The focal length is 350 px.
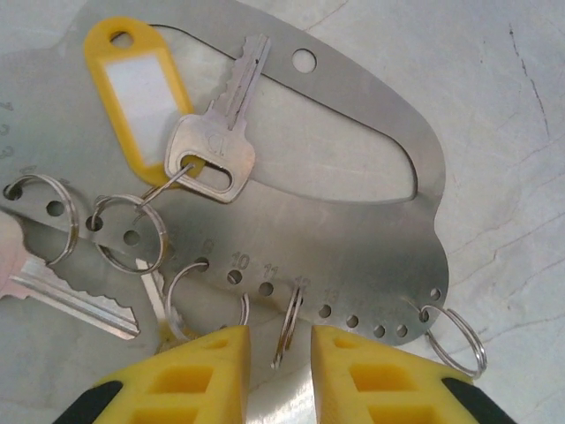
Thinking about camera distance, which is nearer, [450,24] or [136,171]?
[136,171]

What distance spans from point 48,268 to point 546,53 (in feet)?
0.624

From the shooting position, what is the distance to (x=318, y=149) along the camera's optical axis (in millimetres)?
111

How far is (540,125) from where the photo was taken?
0.134 metres

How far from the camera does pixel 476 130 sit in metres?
0.126

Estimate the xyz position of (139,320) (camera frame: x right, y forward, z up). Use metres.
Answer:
(-0.038, 0.096, -0.030)

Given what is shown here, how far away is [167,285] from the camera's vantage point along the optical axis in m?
0.098

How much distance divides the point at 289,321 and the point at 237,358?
36 mm

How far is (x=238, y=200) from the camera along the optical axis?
0.104 meters

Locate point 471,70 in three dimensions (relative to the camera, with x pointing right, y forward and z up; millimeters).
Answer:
(72, 127, 53)

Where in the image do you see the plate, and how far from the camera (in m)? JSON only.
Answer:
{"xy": [353, 252], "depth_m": 0.112}

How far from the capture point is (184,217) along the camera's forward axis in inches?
3.92

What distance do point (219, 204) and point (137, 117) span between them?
0.033 meters

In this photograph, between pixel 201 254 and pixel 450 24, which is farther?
pixel 450 24

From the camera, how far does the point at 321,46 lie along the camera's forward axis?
11.2 centimetres

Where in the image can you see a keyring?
[287,329]

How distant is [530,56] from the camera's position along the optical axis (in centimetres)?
13.4

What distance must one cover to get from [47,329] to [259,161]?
74 mm
